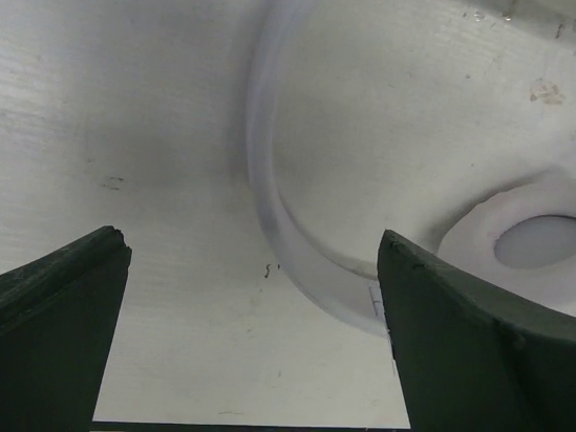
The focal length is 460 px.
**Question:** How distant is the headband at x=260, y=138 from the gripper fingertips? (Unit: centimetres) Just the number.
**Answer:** 5.1

